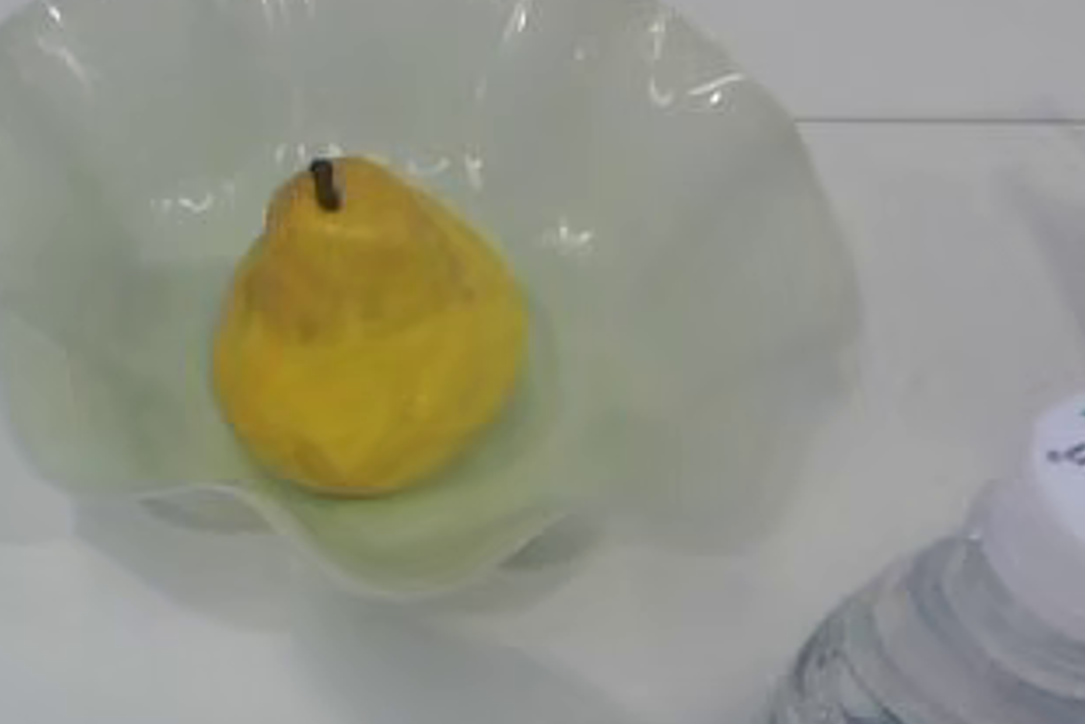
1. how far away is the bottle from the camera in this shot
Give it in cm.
24.0cm
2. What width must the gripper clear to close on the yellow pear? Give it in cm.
6.8cm
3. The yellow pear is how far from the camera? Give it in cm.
37.0cm
